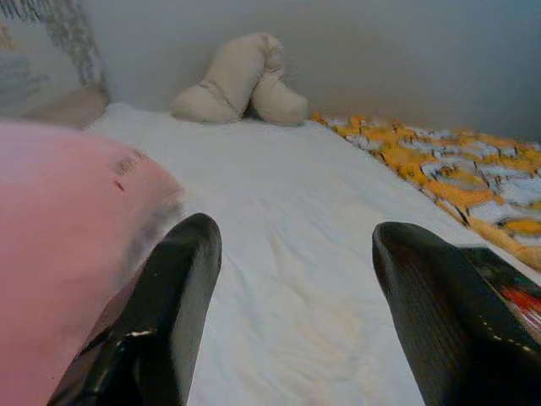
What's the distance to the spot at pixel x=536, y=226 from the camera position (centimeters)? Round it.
Close to 61 centimeters.
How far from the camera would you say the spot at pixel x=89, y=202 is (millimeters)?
The depth is 319 millimeters.
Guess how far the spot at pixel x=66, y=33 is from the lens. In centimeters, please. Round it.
Around 101 centimeters.
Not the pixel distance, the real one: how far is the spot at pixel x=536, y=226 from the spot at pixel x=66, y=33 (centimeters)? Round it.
Roughly 129 centimeters.
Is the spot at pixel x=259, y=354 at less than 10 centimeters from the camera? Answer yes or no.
No.
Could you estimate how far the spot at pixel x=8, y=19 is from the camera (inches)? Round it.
Roughly 29 inches from the viewpoint.
